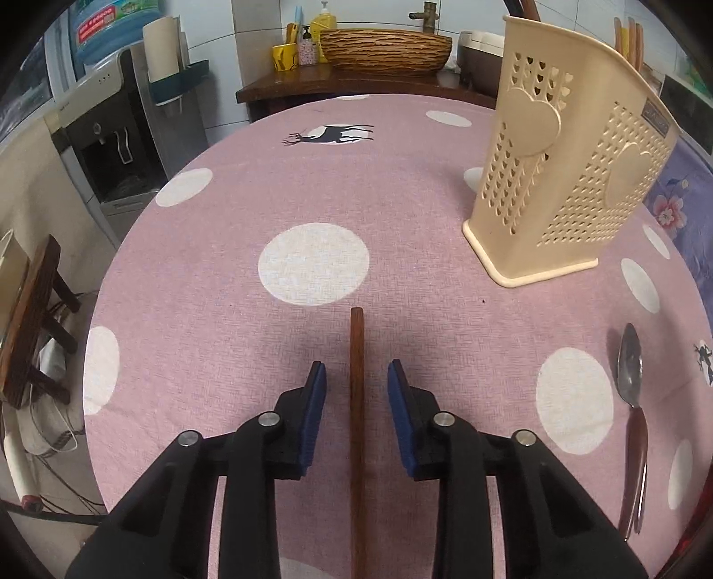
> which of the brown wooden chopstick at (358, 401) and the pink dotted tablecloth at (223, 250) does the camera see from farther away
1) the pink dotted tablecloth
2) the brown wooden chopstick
1
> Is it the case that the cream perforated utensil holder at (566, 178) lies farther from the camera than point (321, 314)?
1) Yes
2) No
2
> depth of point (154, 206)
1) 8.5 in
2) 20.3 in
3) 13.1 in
1
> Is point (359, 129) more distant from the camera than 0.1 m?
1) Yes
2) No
1
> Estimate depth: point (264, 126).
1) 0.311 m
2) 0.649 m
1
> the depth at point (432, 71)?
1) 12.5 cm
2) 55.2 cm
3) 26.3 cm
2
